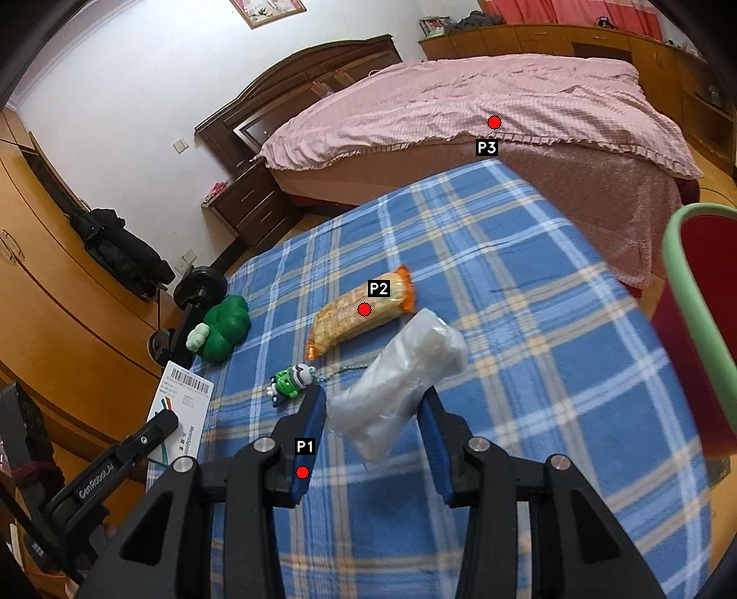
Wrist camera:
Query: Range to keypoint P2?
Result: 22 centimeters
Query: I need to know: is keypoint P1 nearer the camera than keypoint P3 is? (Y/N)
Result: Y
